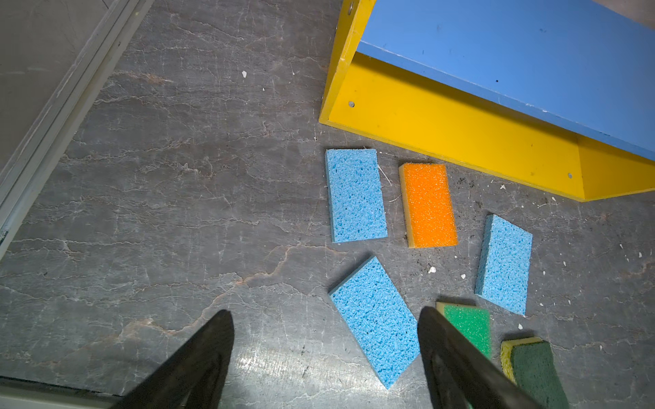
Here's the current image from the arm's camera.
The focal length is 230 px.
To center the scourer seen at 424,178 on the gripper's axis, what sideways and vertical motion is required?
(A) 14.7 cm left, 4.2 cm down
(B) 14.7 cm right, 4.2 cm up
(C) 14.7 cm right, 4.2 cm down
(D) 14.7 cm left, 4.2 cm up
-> (C)
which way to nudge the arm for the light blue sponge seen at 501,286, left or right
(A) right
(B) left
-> (A)
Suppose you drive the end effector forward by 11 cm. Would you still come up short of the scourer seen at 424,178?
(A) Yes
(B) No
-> (A)
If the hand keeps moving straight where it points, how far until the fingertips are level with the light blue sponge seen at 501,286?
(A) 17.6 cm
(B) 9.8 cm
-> (A)
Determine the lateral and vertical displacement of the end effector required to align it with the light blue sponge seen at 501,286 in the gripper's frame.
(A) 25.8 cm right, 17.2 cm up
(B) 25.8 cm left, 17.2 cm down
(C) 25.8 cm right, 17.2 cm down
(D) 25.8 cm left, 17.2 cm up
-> (C)
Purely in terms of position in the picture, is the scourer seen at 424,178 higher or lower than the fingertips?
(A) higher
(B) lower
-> (A)
